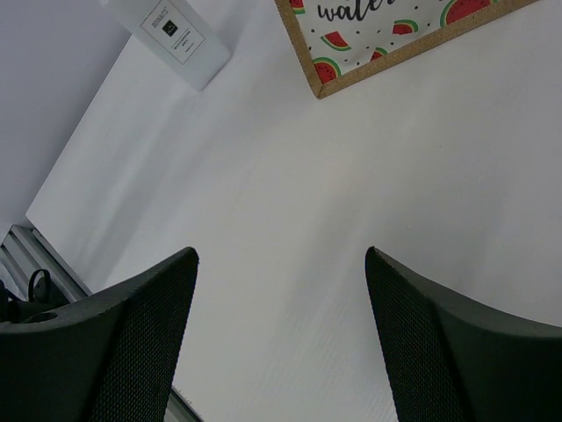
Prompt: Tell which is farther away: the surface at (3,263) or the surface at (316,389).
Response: the surface at (3,263)

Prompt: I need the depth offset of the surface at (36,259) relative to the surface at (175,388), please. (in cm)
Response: around 21.7 cm

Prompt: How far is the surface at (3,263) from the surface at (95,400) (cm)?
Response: around 74.1 cm

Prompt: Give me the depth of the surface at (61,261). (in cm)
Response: around 54.6 cm

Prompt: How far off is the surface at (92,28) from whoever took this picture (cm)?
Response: around 65.5 cm

